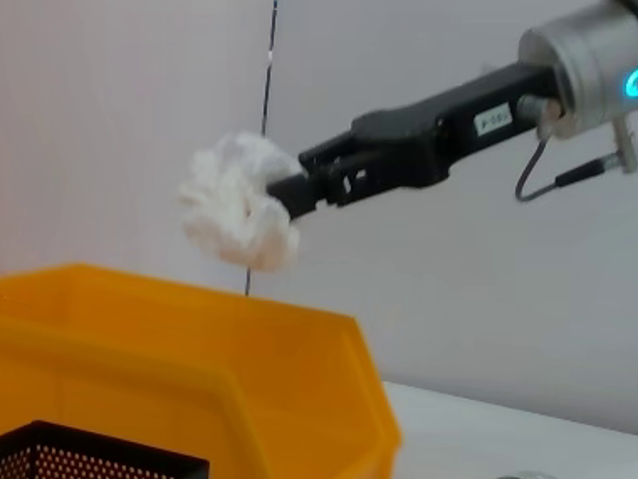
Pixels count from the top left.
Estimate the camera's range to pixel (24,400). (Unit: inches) 18 in
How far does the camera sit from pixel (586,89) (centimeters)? 48 cm
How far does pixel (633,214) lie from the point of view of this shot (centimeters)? 80 cm
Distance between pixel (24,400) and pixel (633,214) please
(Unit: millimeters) 517 mm
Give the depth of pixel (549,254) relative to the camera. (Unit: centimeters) 83 cm
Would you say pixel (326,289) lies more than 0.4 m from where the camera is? Yes
